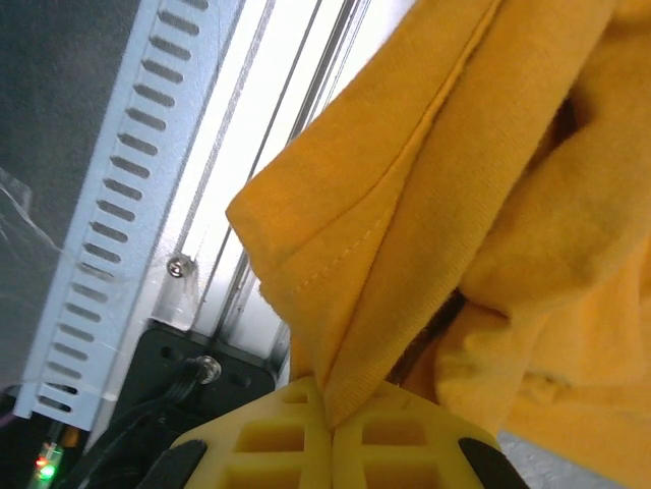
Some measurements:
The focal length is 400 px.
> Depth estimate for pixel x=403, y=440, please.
approx. 0.072 m
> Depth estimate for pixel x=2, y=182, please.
approx. 0.180 m
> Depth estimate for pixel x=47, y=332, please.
approx. 0.194 m
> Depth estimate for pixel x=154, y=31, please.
approx. 0.169 m
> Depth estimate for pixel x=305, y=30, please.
approx. 0.170 m
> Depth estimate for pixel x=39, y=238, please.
approx. 0.185 m
